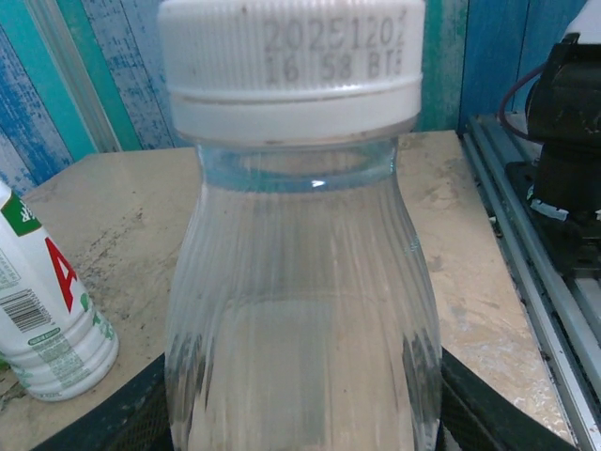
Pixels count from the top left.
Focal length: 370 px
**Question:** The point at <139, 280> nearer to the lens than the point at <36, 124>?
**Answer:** yes

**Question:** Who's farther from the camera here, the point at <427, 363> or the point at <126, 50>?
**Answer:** point at <126, 50>

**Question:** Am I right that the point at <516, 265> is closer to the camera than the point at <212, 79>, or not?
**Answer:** no

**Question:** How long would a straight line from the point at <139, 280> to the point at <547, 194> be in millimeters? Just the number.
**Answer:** 406

